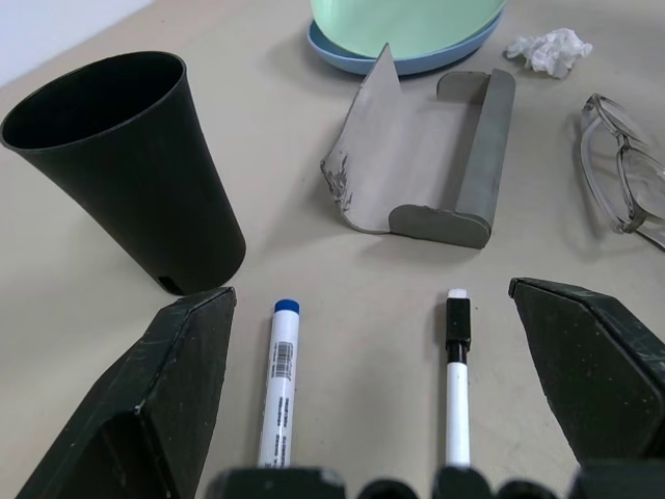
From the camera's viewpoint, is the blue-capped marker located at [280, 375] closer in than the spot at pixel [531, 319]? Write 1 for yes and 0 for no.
0
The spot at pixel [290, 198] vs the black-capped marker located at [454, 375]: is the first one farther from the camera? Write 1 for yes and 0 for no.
1
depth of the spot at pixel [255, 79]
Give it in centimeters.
~38.9 centimeters
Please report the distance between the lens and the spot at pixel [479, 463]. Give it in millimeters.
~159 millimeters
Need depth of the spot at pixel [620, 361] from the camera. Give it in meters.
~0.066 meters
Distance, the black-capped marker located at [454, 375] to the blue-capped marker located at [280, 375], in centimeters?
~7.4 centimeters
